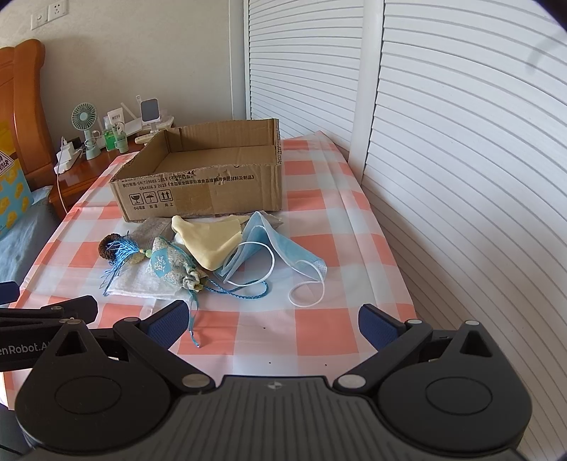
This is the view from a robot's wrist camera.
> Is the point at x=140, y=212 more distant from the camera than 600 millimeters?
no
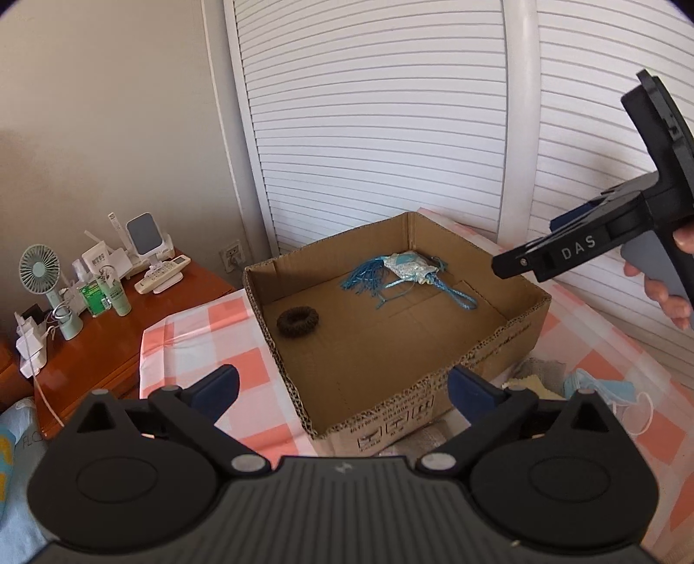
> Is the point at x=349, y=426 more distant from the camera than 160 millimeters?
yes
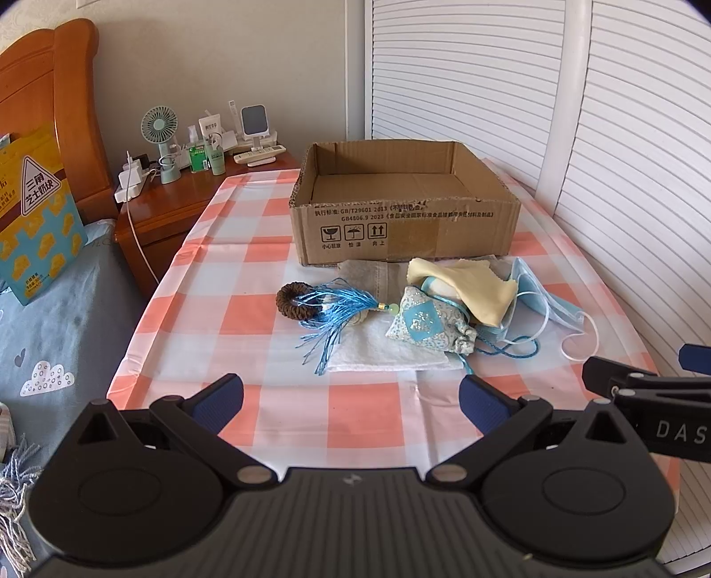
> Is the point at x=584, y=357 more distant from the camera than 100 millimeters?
yes
